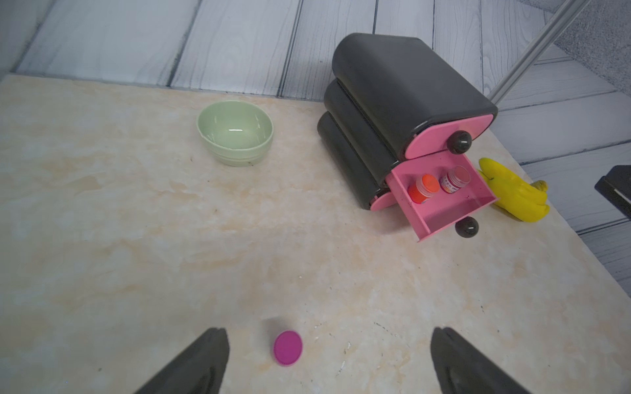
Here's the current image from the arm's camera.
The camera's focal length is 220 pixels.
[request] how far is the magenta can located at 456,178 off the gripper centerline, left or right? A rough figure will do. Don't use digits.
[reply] right two hundred seven millimetres
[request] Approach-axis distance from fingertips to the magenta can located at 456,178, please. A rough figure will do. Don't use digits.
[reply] two hundred fifty-seven millimetres
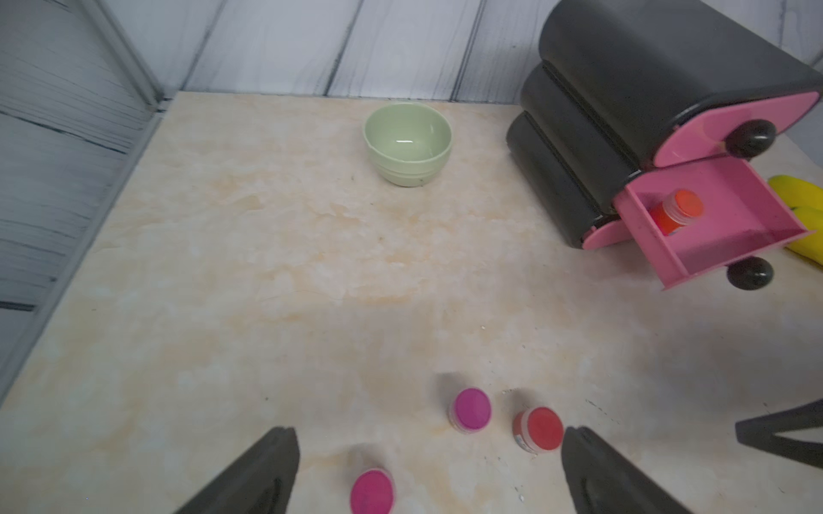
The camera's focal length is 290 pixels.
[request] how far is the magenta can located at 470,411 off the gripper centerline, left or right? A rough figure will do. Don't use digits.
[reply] right forty-one millimetres
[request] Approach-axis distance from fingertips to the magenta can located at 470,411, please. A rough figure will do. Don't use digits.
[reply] ninety-nine millimetres
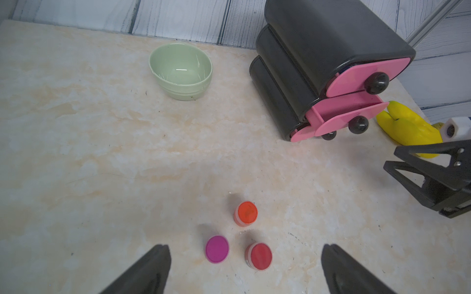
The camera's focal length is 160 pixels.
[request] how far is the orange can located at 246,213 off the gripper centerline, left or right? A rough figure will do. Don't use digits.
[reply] right nine millimetres
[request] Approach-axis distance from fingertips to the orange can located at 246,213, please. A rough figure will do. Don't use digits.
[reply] one hundred seventeen millimetres
